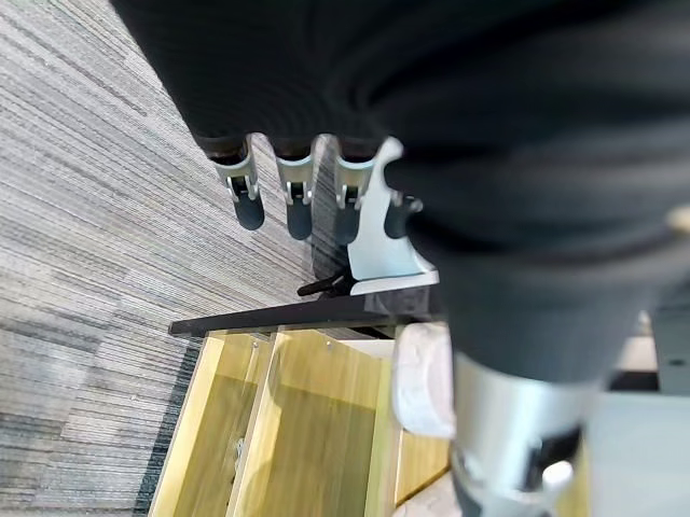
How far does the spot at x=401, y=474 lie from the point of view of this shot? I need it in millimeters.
232mm
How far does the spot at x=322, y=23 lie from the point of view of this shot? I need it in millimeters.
48mm
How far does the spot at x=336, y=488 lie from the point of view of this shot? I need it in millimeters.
416mm
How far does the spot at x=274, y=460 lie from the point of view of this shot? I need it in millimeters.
359mm
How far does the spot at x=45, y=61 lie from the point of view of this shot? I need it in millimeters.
484mm
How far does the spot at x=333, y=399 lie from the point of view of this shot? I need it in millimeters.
431mm
